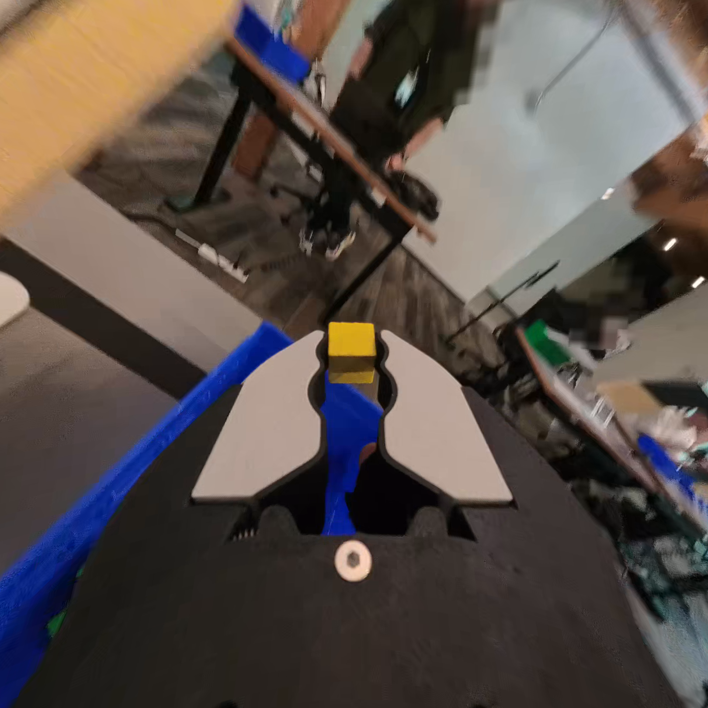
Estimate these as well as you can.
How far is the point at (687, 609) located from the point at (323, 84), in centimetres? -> 559.2 centimetres
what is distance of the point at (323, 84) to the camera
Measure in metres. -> 1.455 metres
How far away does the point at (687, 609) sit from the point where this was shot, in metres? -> 3.073 metres
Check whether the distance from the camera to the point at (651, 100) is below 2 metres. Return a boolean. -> False
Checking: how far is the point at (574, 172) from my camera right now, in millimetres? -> 3495 millimetres
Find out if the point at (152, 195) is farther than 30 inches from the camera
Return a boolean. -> True
